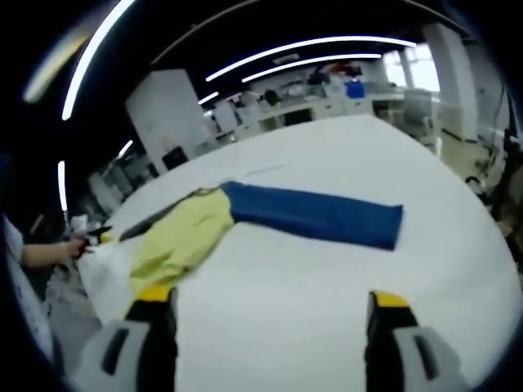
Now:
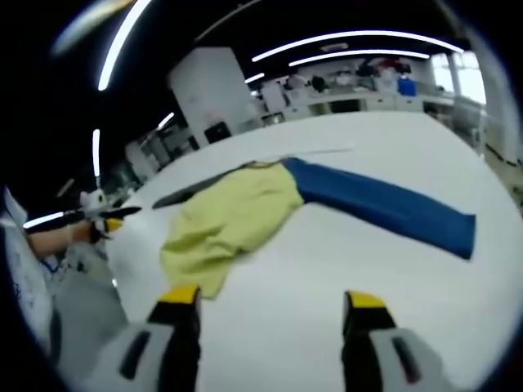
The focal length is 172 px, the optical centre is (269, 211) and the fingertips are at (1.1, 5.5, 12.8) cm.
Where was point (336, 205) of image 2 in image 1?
[261, 221]
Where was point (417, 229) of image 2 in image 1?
[338, 231]
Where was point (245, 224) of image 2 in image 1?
[188, 247]
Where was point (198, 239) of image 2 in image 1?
[157, 264]
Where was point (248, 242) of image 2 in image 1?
[189, 262]
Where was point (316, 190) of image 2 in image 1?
[245, 211]
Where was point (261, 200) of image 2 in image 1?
[201, 225]
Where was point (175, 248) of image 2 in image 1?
[139, 273]
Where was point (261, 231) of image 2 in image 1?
[198, 252]
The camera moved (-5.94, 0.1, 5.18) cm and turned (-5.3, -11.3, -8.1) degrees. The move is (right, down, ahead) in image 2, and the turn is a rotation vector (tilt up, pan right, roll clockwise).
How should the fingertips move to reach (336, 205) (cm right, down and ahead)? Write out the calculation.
Same point in image 1: (261, 221)
Lens distortion: too large to triangulate
Depth ≈ 25.0 cm
Right of the camera ≈ 10.2 cm
Down from the camera ≈ -1.0 cm
Offset = (right, down, depth) - fingertips = (10.2, -1.0, 25.0) - (1.1, 5.5, 12.8) = (9.1, -6.5, 12.2) cm
Between the fingers? no
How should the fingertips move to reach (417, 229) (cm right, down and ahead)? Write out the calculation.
Same point in image 1: (338, 231)
Lens distortion: too large to triangulate
Depth ≈ 15.9 cm
Right of the camera ≈ 18.9 cm
Down from the camera ≈ 2.2 cm
Offset = (right, down, depth) - fingertips = (18.9, 2.2, 15.9) - (1.1, 5.5, 12.8) = (17.8, -3.3, 3.1) cm
Between the fingers? no
